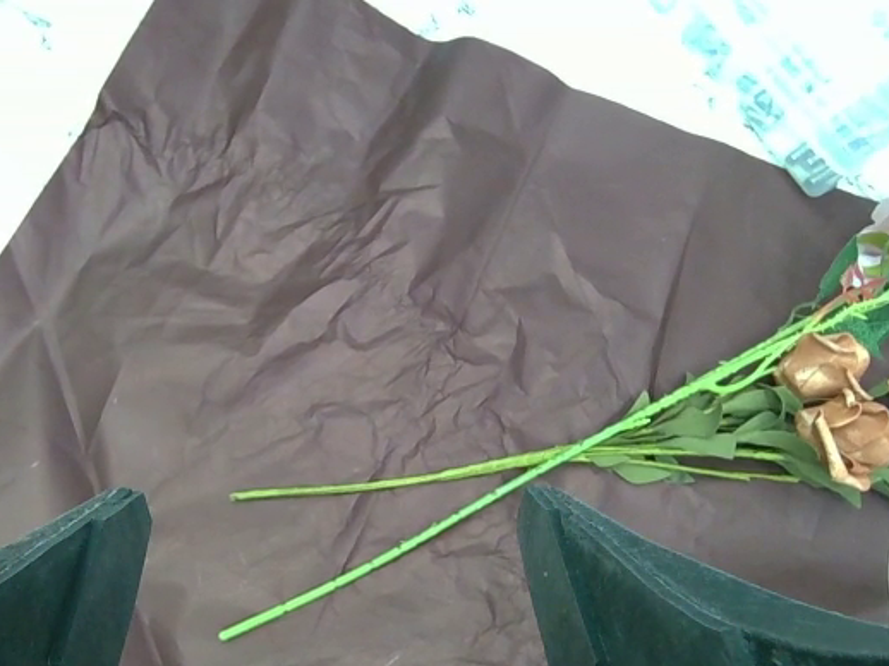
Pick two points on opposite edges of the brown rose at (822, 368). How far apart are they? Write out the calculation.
Physical size ≈ 3.3 cm
Opposite edges: (822, 335), (822, 399)
Size in the image = 399 - 335 = 64 px
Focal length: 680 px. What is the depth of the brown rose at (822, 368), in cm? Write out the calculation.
Distance from the camera = focal length × physical size / size in the image = 680 × 3.3 / 64 = 35.1 cm
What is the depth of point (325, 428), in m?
0.39
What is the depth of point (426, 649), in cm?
35.8
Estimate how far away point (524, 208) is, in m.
0.41
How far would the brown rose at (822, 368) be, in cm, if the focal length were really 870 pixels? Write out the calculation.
Distance from the camera = focal length × physical size / size in the image = 870 × 3.3 / 64 = 44.9 cm
